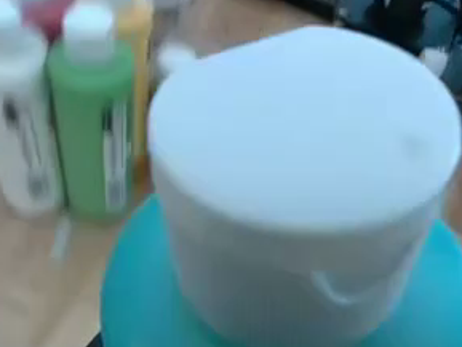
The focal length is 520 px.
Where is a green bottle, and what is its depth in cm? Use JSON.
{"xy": [88, 58], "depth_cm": 28.5}
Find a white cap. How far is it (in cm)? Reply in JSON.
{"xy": [88, 24], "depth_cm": 27.3}
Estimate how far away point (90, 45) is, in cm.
27.9
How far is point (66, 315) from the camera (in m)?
0.355
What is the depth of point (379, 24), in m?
0.541
